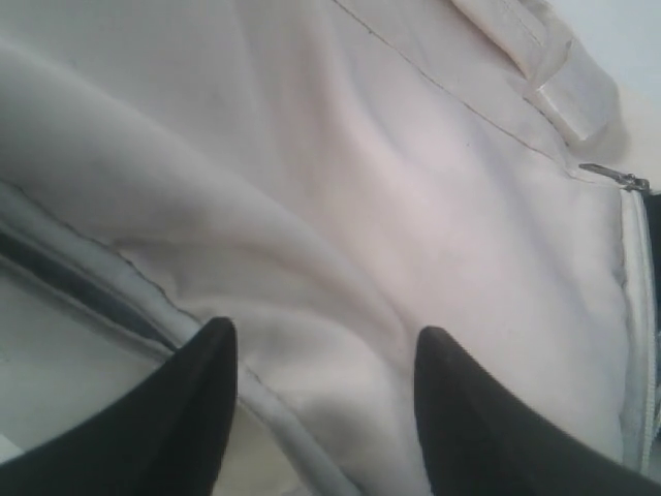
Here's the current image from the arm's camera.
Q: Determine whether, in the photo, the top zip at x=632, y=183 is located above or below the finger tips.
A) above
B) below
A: A
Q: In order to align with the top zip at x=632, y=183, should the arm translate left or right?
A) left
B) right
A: B
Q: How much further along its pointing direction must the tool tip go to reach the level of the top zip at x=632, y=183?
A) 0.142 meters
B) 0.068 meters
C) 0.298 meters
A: A
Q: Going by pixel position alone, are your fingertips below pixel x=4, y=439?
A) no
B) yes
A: A
